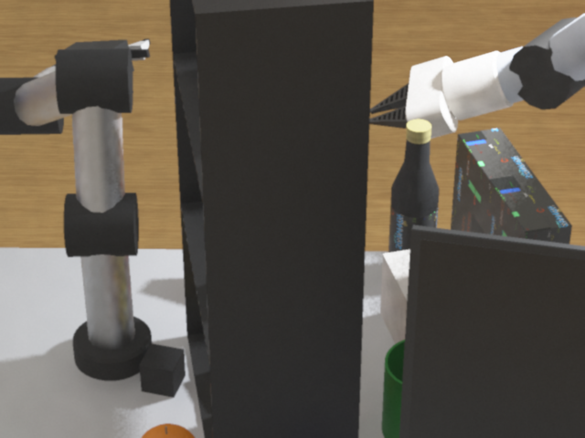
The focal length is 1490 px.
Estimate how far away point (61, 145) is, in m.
3.781
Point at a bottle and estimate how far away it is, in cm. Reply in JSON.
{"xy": [413, 189], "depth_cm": 184.0}
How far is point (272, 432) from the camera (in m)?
1.553
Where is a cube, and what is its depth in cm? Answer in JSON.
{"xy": [162, 370], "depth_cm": 173.4}
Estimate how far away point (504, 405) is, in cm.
137.5
